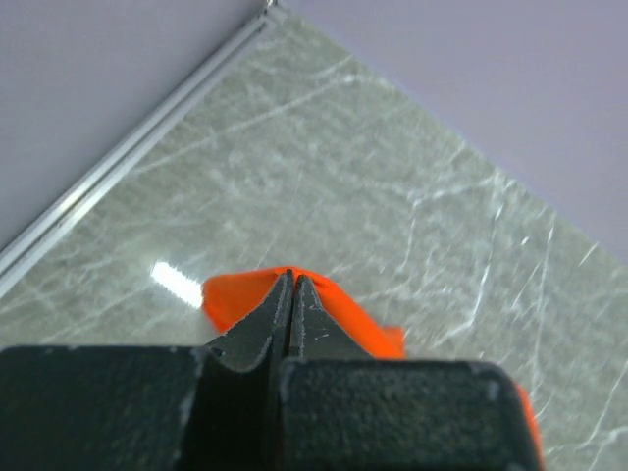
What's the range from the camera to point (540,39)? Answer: 45.3 cm
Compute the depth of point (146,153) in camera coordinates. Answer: 46.4 cm
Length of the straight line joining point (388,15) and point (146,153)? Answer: 37.4 cm
